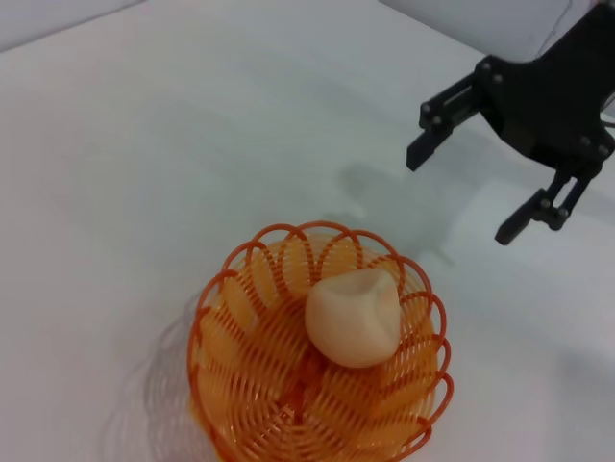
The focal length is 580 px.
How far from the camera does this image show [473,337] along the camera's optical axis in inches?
16.10

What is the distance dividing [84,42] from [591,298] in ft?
1.594

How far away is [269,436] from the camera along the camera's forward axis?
0.927 feet

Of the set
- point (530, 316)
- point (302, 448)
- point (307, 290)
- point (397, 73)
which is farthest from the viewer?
point (397, 73)

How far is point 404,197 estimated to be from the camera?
1.667 ft

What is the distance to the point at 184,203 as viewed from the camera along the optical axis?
0.413m

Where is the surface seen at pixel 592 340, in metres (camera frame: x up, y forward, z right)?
(-0.081, 0.449, 0.221)

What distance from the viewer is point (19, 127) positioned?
1.363 ft

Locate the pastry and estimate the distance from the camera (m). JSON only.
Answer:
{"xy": [352, 318], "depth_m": 0.304}

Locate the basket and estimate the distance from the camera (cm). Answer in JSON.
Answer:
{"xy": [239, 385], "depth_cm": 29.8}

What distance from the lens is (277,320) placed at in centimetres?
32.9

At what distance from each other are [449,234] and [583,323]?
122 millimetres

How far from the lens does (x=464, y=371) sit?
15.10 inches

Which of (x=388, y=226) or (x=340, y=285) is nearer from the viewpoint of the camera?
(x=340, y=285)

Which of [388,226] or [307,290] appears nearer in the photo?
[307,290]

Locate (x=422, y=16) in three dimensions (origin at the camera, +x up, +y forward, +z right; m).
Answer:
(0.314, 0.855, 0.176)

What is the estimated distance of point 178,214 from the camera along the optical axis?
404 mm

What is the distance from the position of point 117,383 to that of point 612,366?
0.350 meters

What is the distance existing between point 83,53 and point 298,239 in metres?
0.294
